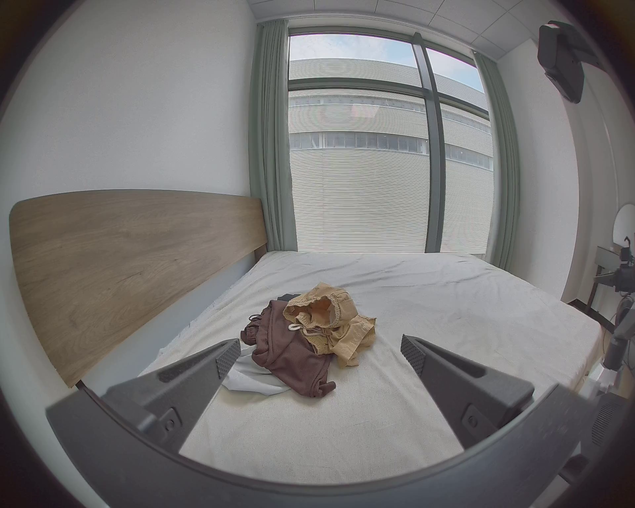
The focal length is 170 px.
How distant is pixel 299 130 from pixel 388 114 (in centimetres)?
87.9

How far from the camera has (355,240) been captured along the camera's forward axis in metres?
1.606

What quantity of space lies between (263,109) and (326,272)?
144.4cm

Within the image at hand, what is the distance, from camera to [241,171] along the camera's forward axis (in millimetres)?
1178

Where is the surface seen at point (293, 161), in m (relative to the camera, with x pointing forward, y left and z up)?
(1.459, 0.218, 0.849)

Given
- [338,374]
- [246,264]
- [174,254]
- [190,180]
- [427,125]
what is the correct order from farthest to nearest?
[427,125] → [246,264] → [190,180] → [174,254] → [338,374]

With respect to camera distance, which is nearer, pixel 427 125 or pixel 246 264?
pixel 246 264

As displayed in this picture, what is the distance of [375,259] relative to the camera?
129.0cm

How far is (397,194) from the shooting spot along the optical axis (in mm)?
1494

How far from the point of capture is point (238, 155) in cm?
111.2

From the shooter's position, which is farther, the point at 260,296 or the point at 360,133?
the point at 360,133

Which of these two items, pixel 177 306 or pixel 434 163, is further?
pixel 434 163

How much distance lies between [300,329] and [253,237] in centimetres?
94.9

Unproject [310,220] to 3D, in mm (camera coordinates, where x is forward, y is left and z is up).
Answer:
(1575, 63, 309)

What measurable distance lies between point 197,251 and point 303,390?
655mm

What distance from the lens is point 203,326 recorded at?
49.8cm

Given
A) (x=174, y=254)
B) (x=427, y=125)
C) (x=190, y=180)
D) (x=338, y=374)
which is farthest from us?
(x=427, y=125)

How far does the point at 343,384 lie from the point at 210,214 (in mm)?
861

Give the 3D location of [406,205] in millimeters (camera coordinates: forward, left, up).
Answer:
(1516, -863, 470)

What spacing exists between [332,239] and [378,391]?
137.0 cm

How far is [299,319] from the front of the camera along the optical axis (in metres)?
0.454

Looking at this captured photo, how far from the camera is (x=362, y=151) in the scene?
4.611 feet

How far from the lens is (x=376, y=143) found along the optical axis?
137.8 cm
